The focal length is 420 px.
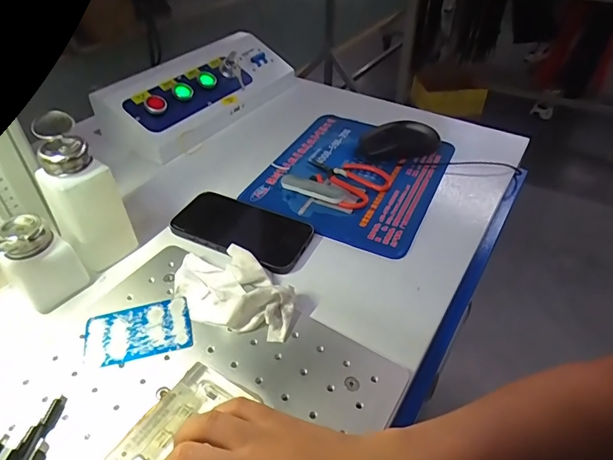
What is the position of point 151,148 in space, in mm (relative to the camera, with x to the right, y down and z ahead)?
(-202, -107, 550)

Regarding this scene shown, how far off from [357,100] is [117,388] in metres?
0.564

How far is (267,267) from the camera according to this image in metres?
0.417

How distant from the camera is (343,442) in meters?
0.249

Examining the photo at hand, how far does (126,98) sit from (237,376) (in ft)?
1.361

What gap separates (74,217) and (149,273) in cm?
8.5

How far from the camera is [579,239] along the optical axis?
5.058ft

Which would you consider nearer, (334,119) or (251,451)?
(251,451)

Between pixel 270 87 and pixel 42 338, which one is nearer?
pixel 42 338

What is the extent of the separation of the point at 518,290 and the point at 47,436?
150.8 cm

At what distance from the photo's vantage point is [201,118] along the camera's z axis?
59.5cm

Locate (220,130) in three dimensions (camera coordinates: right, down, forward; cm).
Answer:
(-12.7, -14.6, 61.8)

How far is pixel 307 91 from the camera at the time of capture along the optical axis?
2.484 feet

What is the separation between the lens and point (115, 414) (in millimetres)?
308

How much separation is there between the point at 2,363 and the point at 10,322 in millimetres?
43

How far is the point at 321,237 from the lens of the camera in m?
0.460

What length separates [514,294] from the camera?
147.6cm

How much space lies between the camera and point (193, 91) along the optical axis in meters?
0.601

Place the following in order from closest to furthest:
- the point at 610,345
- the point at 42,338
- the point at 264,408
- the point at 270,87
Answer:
1. the point at 264,408
2. the point at 42,338
3. the point at 270,87
4. the point at 610,345

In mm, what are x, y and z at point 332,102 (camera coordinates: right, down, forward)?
(46, -224, 743)

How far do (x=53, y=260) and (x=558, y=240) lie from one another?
1.663 metres

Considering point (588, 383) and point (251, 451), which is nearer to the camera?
point (251, 451)

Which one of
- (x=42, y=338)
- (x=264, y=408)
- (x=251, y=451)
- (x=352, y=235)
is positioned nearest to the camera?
(x=251, y=451)
